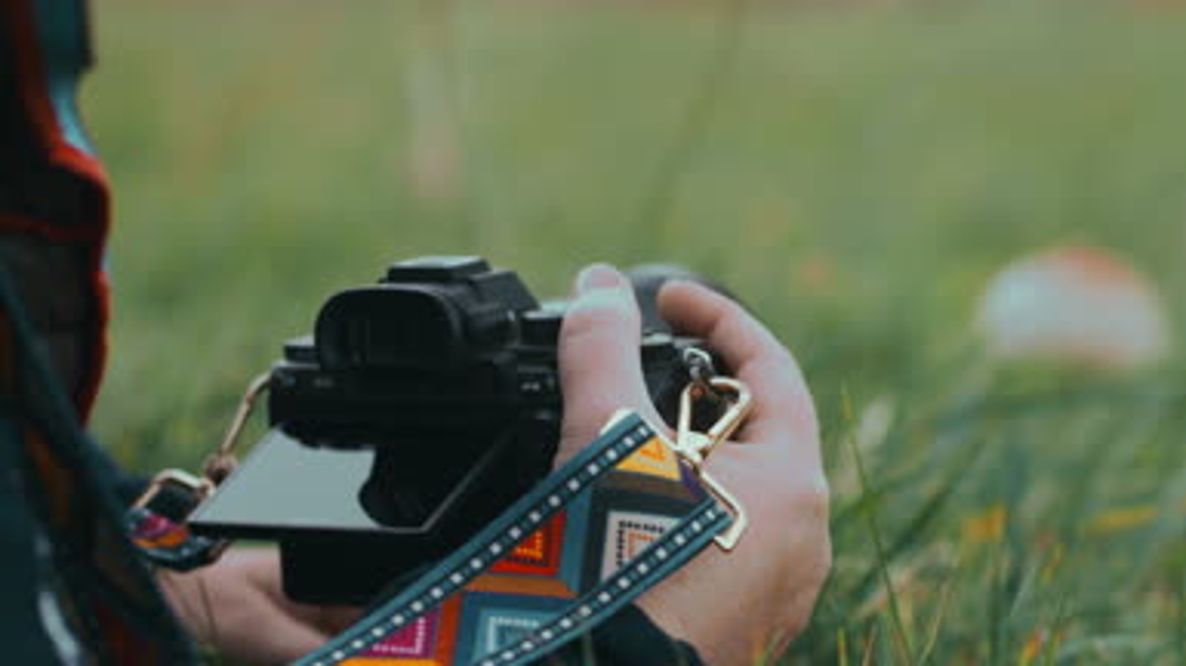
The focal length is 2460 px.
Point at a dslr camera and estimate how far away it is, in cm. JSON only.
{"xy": [414, 423], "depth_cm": 66.8}
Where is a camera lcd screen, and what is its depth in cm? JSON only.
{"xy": [337, 488], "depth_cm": 66.2}
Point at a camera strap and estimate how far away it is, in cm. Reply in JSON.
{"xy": [540, 612], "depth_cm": 63.4}
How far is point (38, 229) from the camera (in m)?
0.59
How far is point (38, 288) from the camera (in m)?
0.59
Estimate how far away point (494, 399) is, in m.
0.66
